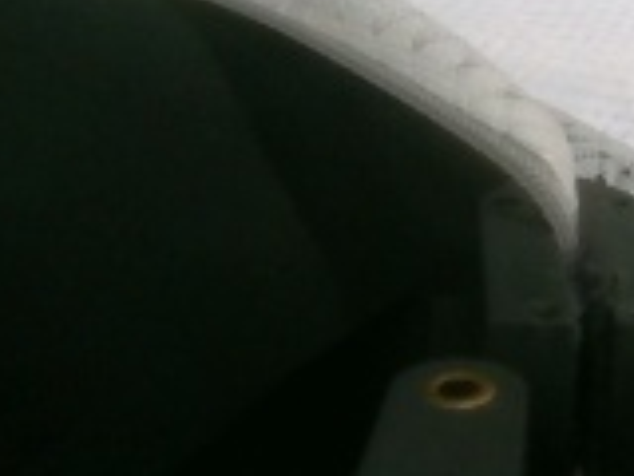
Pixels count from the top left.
> What distance separates the spot at (x=628, y=85) from the camera?
[A] 11.7 inches
[B] 5.9 inches
[C] 8.3 inches
[D] 4.2 inches
A
> Report the depth value at the spot at (x=513, y=17).
[A] 11.6 inches
[B] 7.2 inches
A
> Could you estimate how far the spot at (x=536, y=17) is from the camera?
[A] 24.8 inches
[B] 11.7 inches
B
> How much distance separates the camera from the spot at (x=588, y=93)?
[A] 11.3 inches
[B] 20.4 inches
A
